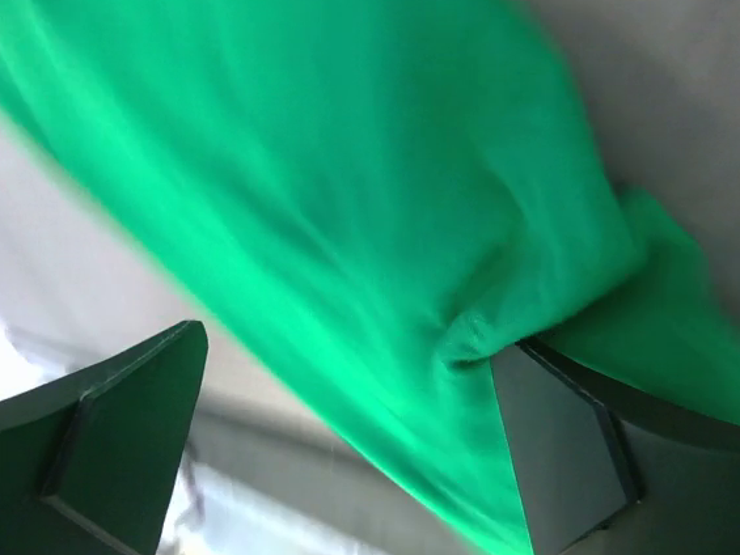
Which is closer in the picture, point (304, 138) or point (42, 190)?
point (304, 138)

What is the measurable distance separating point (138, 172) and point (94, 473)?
136mm

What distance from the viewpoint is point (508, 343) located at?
13.4 cm

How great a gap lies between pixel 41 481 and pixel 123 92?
137 mm

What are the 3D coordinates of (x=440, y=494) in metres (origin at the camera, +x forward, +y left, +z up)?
(0.207, -0.028, -0.087)

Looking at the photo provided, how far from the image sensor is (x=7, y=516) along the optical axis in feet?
0.21

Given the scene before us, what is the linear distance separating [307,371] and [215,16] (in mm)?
139

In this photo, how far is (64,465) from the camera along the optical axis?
77 mm

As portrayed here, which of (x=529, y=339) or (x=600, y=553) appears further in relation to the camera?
(x=529, y=339)

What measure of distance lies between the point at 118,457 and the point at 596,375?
9.4 centimetres

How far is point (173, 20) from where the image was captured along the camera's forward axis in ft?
0.46

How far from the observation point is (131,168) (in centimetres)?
19.4

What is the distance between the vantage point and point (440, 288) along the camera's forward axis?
5.44 inches

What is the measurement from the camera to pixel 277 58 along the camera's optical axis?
0.13 metres

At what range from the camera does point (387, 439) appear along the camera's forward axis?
208 millimetres

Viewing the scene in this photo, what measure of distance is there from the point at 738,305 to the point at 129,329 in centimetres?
35.3

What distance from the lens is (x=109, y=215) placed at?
0.23 metres

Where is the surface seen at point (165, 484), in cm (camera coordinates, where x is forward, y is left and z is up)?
(11.9, 4.8, -4.9)

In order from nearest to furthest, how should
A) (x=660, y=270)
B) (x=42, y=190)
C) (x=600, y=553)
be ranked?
(x=600, y=553), (x=660, y=270), (x=42, y=190)

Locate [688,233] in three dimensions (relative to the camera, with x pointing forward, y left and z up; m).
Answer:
(0.107, -0.066, 0.009)

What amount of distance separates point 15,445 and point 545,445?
9.6cm

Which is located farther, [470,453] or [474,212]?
[470,453]

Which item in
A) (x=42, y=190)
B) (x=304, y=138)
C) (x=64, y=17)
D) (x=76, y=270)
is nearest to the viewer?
(x=304, y=138)
